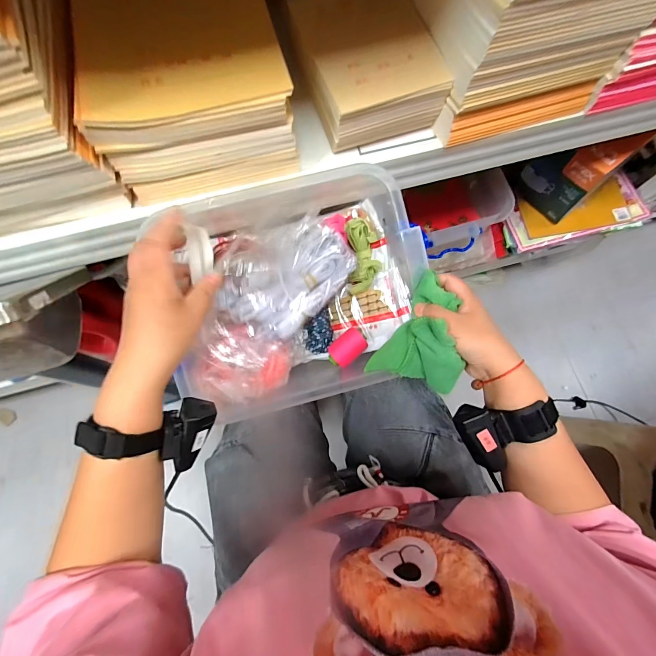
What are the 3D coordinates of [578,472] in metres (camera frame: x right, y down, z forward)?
(0.252, 0.145, 0.337)

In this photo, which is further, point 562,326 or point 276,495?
point 562,326

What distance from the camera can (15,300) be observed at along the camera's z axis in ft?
0.961

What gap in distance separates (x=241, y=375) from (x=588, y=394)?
3.300ft

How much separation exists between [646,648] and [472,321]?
259 mm

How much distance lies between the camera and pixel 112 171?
0.345m

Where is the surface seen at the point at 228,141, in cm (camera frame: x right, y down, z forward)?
(-10.3, -19.3, 34.8)

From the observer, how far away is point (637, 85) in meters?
0.394

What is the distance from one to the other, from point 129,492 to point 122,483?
0.039ft

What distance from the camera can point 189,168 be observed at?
1.191ft

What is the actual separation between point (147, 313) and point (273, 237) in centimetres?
16.4

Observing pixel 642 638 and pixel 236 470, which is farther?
pixel 236 470

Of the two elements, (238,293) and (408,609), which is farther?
(238,293)

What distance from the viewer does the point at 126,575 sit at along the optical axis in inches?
10.15

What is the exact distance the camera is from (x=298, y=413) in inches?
20.28

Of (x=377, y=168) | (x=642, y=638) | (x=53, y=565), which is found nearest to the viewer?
(x=642, y=638)

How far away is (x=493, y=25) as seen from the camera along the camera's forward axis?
0.289 meters

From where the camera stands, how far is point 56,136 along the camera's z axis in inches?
11.35

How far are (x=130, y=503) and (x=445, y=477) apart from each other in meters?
0.366

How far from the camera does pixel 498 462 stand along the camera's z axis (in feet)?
1.159

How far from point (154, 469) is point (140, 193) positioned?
0.297 metres

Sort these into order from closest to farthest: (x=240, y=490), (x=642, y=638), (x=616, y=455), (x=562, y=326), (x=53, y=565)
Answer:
(x=642, y=638), (x=53, y=565), (x=240, y=490), (x=616, y=455), (x=562, y=326)

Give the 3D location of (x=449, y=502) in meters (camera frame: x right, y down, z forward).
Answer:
(0.107, 0.154, 0.295)
